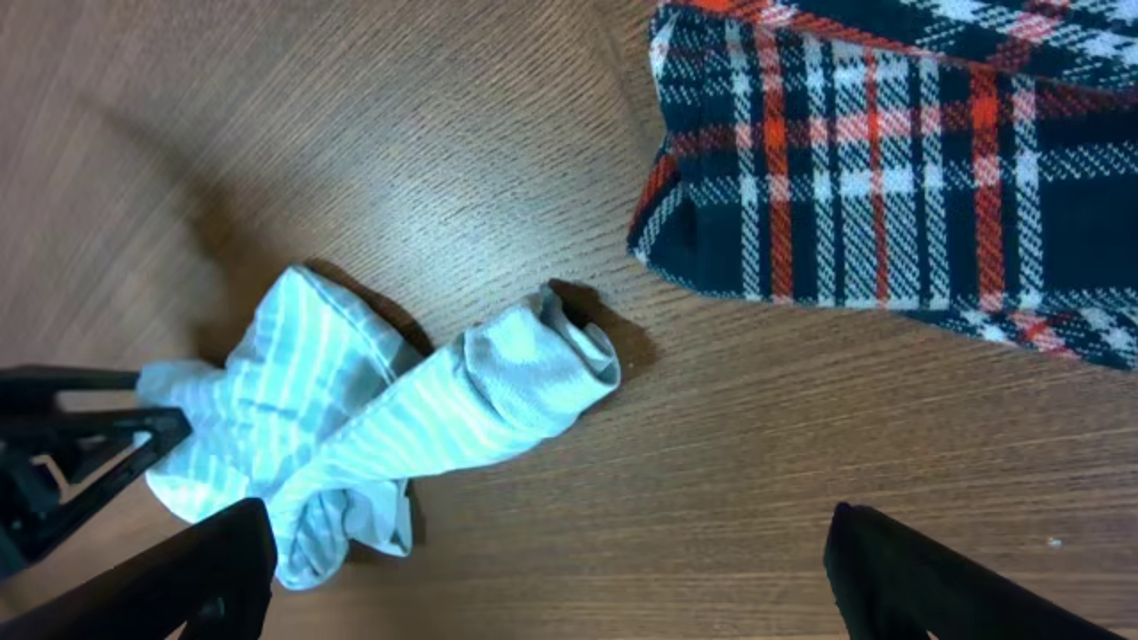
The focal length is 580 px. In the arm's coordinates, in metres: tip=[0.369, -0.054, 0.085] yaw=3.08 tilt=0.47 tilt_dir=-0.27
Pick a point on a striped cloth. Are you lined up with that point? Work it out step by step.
Striped cloth: at (329, 416)
Going straight down, the gripper lands at: (705, 341)
Error right in the image ~ -0.154 m
Error up in the image ~ -0.059 m
Image right, in the arm's axes = (cos(yaw), sin(yaw)) = (cos(3.08), sin(3.08)) = (-0.998, 0.062)
Image up, in the arm's axes = (-sin(yaw), cos(yaw)) = (-0.062, -0.998)
Move = error right * image right + error up * image up = -0.154 * (-0.998, 0.062) + (-0.059) * (-0.062, -0.998) = (0.157, 0.049) m
New position = tip + move = (0.369, -0.054) + (0.157, 0.049) = (0.526, -0.005) m
Distance to move = sqrt(0.157**2 + 0.049**2) = 0.164 m
Lined up (within 0.02 m)? 0.164 >= 0.02, so no
